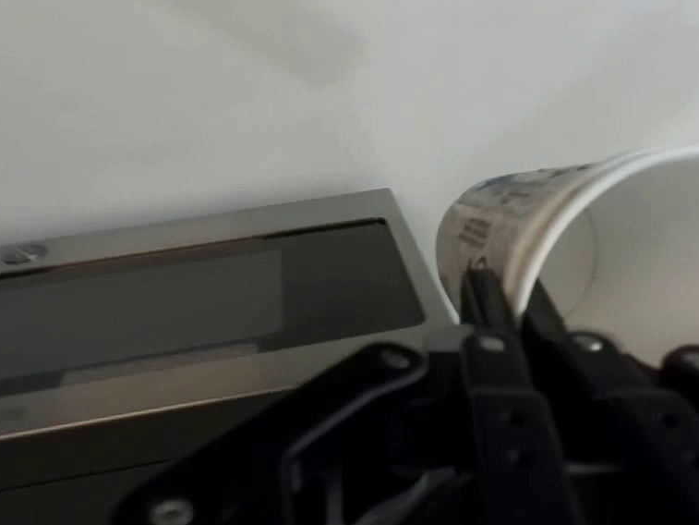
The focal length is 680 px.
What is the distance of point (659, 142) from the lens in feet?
2.02

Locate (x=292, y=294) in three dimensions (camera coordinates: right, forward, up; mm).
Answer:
(-37, 449, -21)

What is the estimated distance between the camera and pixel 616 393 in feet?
0.34

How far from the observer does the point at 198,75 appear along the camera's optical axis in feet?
1.83

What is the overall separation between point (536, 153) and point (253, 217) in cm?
26.2

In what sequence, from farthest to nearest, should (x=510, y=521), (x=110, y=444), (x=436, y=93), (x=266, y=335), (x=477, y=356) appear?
(x=436, y=93)
(x=266, y=335)
(x=110, y=444)
(x=477, y=356)
(x=510, y=521)

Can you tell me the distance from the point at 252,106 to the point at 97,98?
0.12 meters

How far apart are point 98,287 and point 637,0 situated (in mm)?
491

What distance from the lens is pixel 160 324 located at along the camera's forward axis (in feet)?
1.42

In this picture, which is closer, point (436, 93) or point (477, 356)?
point (477, 356)

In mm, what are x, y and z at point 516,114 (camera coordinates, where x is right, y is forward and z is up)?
(149, 594, 132)

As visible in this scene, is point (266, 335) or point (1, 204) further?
point (1, 204)

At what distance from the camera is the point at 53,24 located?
0.53 meters

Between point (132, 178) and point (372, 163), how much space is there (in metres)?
0.21

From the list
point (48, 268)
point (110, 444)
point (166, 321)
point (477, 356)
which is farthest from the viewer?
point (48, 268)

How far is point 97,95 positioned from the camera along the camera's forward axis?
557 millimetres

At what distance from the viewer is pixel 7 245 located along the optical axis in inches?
23.48

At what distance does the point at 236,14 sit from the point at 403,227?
218 millimetres

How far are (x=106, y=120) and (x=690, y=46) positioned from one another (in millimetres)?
505

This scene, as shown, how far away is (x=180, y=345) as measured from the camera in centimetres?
41.0

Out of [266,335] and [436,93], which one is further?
[436,93]

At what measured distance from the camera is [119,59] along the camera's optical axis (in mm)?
547

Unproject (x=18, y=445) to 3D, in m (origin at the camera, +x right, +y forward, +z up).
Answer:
(-0.158, 0.333, -0.088)
